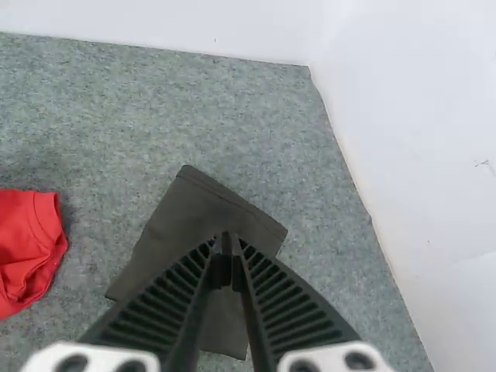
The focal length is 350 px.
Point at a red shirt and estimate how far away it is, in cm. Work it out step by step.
Pixel: (33, 240)
Endpoints: (34, 191), (34, 301)
Size in the image = 301 - 191 = 110 px
Actual size: about 10.0 cm
Depth = focal length * actual size / size in the image = 350 * 10.0 / 110 = 31.8 cm
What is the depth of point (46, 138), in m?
0.390
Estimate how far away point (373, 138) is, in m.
0.519
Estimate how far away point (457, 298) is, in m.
0.426
